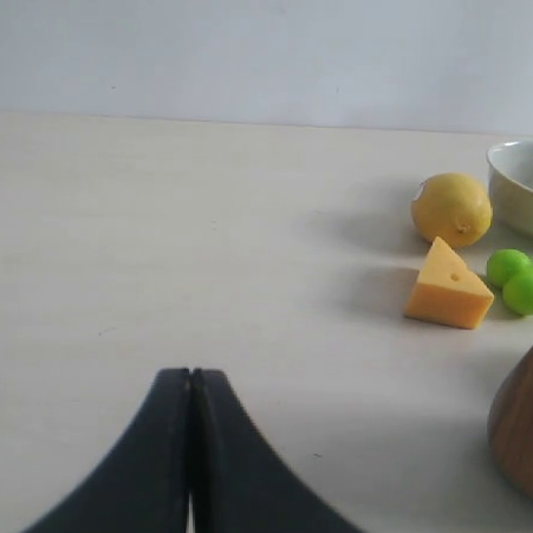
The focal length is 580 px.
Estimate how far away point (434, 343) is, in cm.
38.8
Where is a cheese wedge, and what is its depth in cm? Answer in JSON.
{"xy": [450, 296], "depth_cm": 38.8}
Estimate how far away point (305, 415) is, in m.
0.331
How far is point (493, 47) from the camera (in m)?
0.649
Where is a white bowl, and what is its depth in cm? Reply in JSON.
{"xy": [530, 171], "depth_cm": 54.3}
